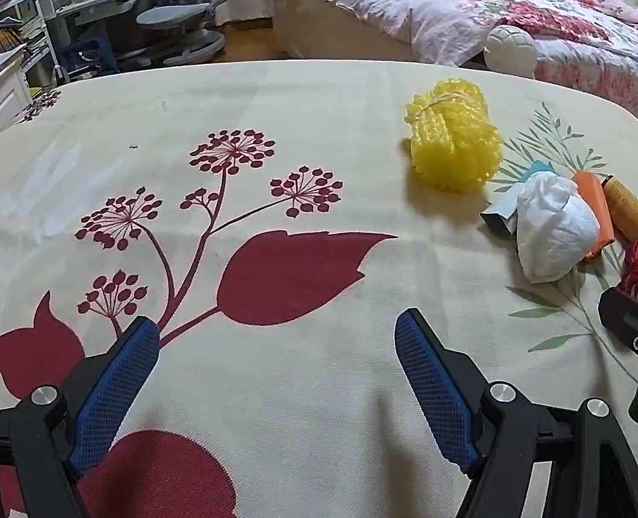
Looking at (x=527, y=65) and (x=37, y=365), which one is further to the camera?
(x=527, y=65)

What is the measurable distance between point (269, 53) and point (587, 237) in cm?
226.2

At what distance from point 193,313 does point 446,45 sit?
2.012ft

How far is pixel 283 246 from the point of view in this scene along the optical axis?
18.0cm

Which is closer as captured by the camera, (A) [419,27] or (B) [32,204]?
(B) [32,204]

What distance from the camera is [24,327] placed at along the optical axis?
0.142 metres

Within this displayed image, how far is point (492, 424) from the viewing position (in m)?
0.072

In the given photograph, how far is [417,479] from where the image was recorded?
0.111 metres

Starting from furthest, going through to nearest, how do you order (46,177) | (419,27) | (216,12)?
(216,12) > (419,27) > (46,177)

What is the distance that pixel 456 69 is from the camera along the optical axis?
328 millimetres

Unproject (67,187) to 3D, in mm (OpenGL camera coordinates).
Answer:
(-176, 48, -213)

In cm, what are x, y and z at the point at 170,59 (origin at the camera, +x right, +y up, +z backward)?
(-87.5, 119.6, -186.6)

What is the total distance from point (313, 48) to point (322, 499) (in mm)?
1623

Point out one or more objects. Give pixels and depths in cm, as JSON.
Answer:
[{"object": "grey desk chair", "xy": [180, 5], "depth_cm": 179.9}]

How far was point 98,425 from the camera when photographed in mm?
70

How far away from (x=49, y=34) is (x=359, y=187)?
2018mm

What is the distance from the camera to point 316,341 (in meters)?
0.148

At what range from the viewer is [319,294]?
162mm
